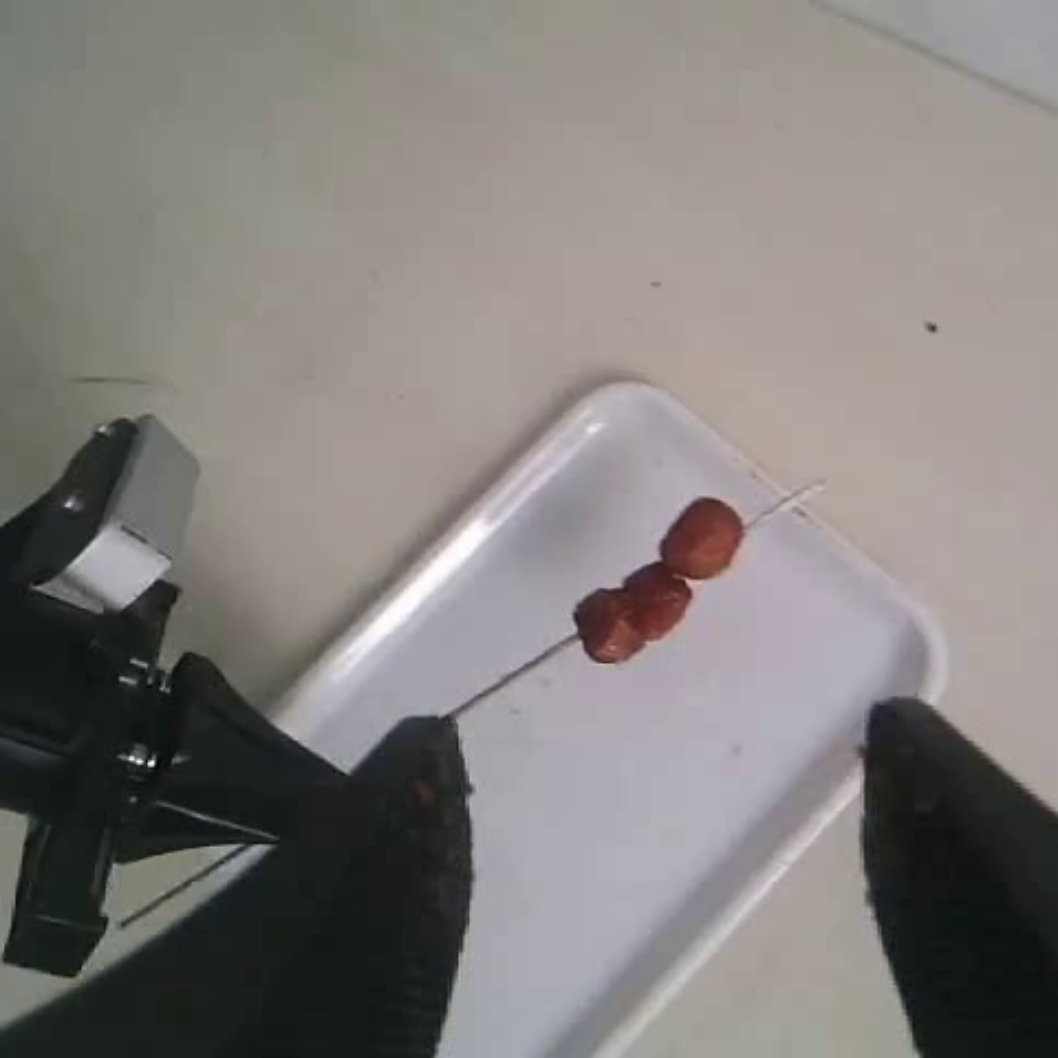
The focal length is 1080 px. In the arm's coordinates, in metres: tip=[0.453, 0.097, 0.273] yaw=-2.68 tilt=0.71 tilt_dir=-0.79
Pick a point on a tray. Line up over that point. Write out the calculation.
Tray: pixel (653, 787)
Where the gripper would land: (849, 824)
Offset right in the image ≈ -0.074 m
Offset up in the image ≈ 0.013 m
Image right, in the arm's axes = (cos(yaw), sin(yaw)) = (cos(-2.68), sin(-2.68)) = (-0.895, -0.445)
Image up, in the arm's axes = (-sin(yaw), cos(yaw)) = (0.445, -0.895)
Move = offset right × image right + offset up × image up = -0.074 × (-0.895, -0.445) + 0.013 × (0.445, -0.895) = (0.072, 0.021) m
New position = tip + move = (0.453, 0.097) + (0.072, 0.021) = (0.525, 0.118) m
Length of the move = √(0.072² + 0.021²) = 0.075 m
Lined up before moving (within 0.02 m)? 0.075 ≥ 0.02, so no
